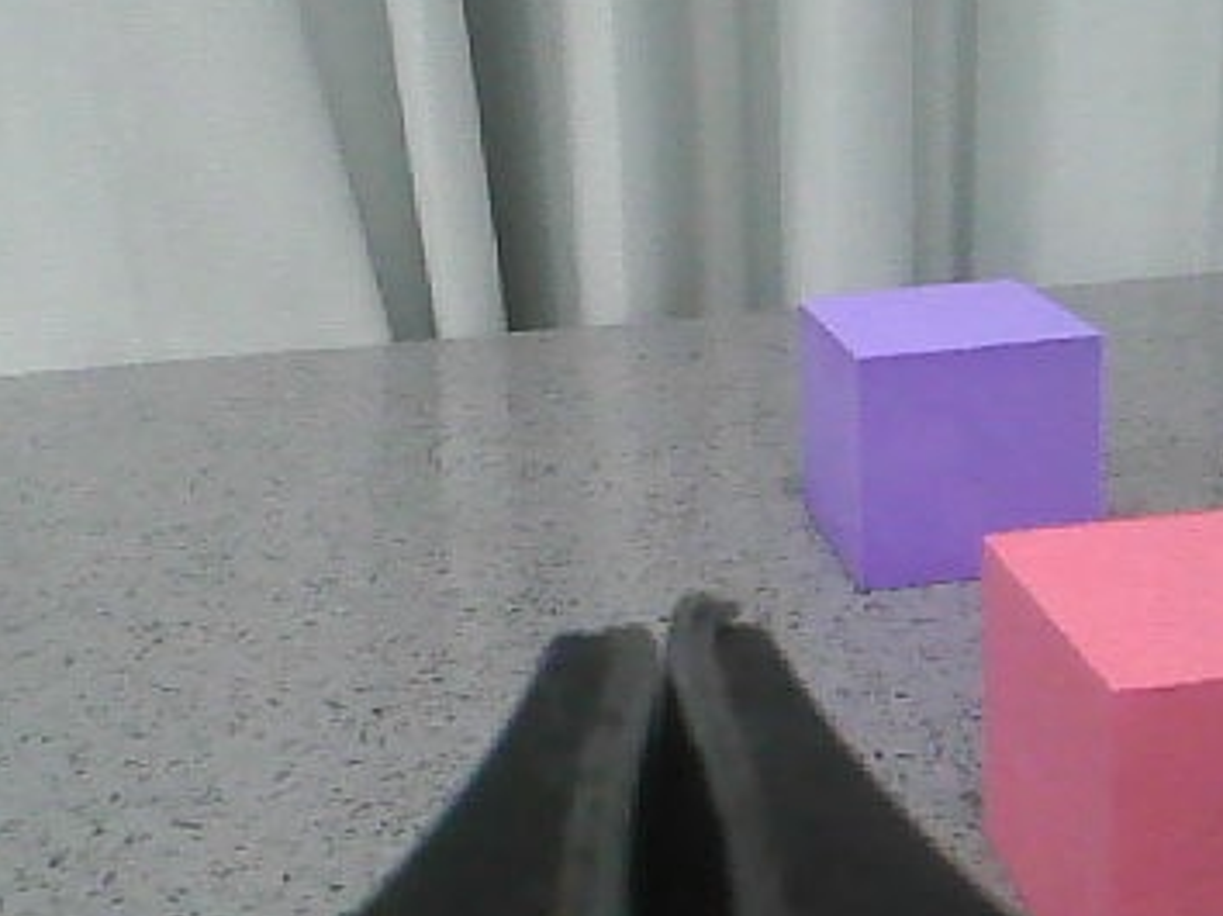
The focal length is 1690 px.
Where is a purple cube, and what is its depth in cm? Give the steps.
Position in the image: (951, 395)
Opposite edges: (807, 439), (1104, 427)
Size in the image = sqrt((1104 - 807)**2 + (439 - 427)**2) = 297 px
Physical size ~ 7.5 cm
Depth = focal length * physical size / size in the image = 1690 * 7.5 / 297 = 42.7 cm
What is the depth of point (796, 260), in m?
0.687
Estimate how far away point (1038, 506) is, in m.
0.412
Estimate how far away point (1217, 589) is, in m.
0.265
